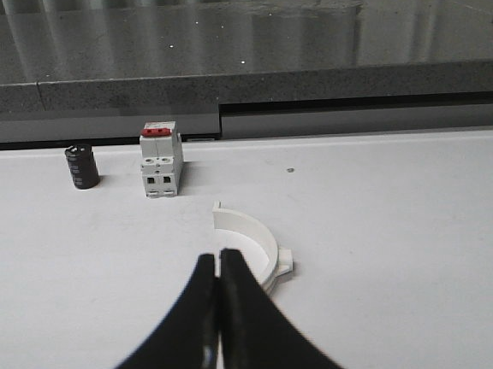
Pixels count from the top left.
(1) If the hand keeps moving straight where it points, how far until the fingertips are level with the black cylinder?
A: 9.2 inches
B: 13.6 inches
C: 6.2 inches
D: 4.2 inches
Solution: B
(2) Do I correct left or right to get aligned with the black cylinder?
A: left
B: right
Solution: A
